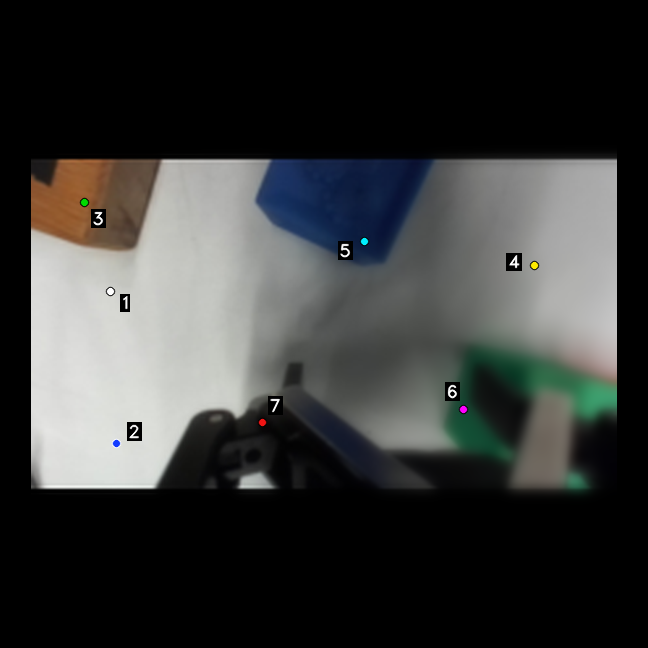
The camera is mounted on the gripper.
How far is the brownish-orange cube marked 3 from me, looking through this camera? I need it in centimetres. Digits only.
12.6

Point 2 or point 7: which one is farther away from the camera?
point 2

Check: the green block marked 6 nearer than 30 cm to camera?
yes

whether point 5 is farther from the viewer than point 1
no

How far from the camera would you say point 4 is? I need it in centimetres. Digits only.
17.5

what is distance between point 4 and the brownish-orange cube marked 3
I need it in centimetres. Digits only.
21.8

